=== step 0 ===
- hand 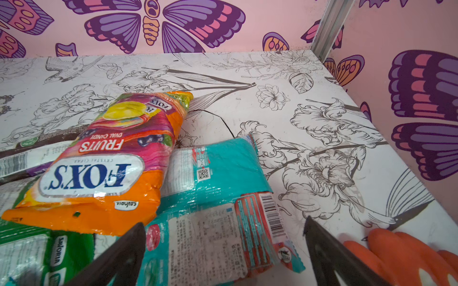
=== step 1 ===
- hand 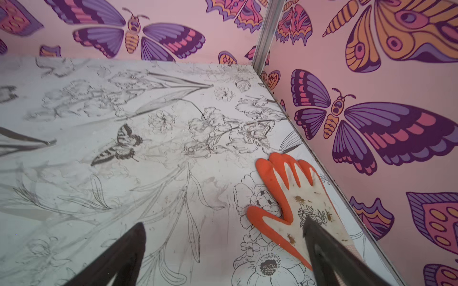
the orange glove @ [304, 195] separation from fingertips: 20.4 cm
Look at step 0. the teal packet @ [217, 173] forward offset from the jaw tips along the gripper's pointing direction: 6.1 cm
